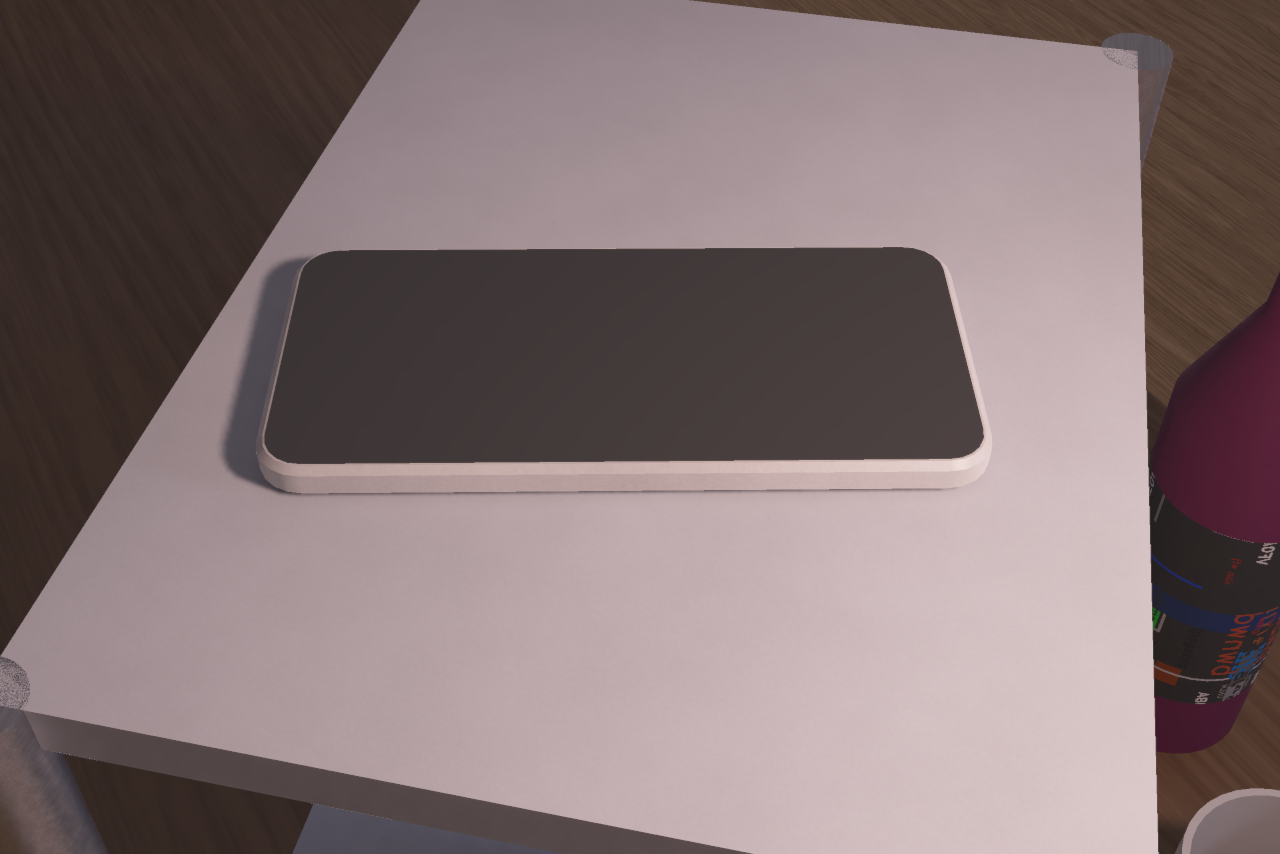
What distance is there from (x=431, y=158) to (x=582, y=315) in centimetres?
8.4

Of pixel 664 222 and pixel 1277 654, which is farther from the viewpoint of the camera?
pixel 1277 654

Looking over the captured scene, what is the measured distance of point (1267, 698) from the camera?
2.447 feet

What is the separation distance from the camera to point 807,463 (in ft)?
1.016

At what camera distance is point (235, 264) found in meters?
0.983

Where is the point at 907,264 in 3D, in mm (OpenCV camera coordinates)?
(62, -38, 355)

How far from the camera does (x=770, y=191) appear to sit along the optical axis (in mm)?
389

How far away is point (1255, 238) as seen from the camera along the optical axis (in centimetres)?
230.3

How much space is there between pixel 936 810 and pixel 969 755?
0.043ft

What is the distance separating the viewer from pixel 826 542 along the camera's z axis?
1.001 feet

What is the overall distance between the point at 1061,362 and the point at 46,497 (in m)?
0.649

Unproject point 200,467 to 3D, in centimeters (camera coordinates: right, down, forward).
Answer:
(-9.1, 0.8, 31.9)

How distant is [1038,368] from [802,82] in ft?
0.412

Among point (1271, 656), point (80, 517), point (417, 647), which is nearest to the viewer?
point (417, 647)

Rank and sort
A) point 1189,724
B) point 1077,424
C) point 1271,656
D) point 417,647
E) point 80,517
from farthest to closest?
point 80,517 → point 1271,656 → point 1189,724 → point 1077,424 → point 417,647

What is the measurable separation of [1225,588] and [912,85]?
1.041 ft

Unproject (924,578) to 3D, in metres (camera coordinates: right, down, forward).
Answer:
(0.055, 0.029, 0.299)

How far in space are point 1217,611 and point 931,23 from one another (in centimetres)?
226.4

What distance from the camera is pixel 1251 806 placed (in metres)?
0.585

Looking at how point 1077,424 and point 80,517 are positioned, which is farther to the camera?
point 80,517

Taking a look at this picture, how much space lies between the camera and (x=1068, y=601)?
0.295 meters

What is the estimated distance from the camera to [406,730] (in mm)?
273

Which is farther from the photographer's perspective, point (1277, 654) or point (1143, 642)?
point (1277, 654)
